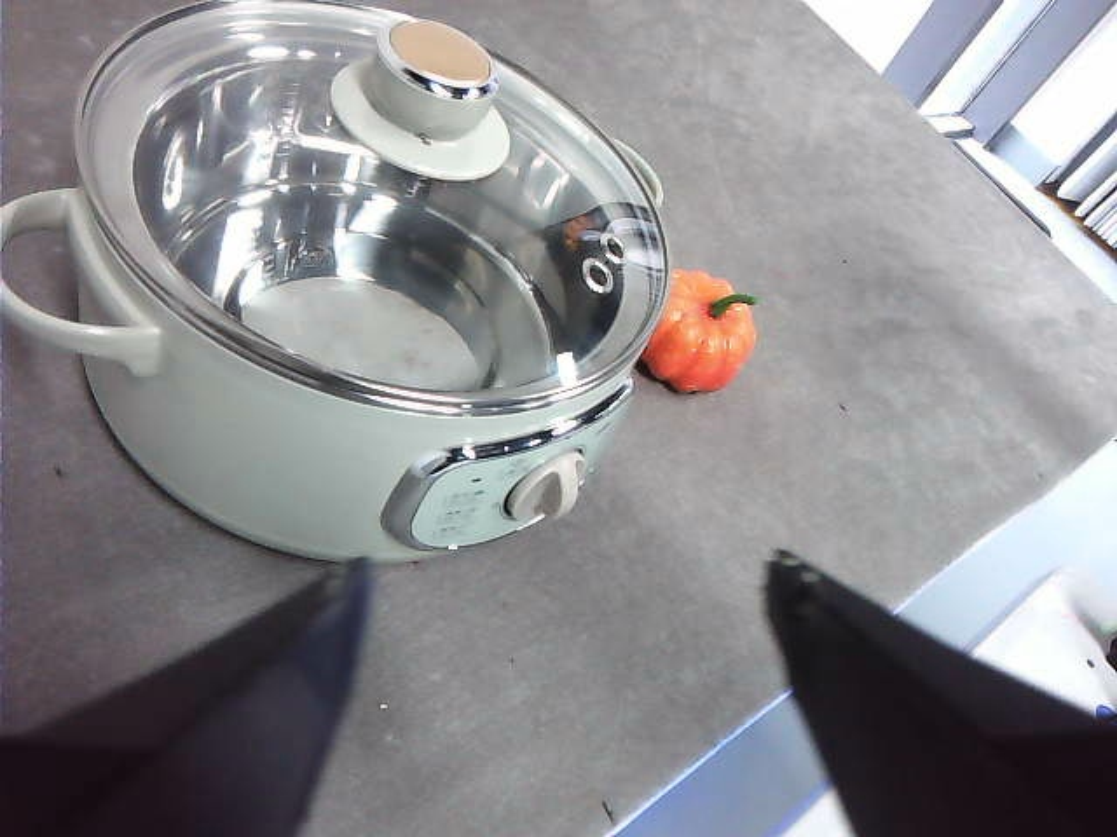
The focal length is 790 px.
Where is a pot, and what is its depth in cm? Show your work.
Pixel: (262, 435)
Endpoints: (78, 113), (603, 447)
Span in pixels = √((603 - 78)² + (447 - 113)²) = 622 px
Real span ≈ 23.5 cm
Distance = focal length · real span / span in pixels = 790 · 23.5 / 622 = 29.8 cm
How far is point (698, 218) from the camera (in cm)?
65.4
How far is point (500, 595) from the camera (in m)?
0.387
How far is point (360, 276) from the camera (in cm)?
45.9
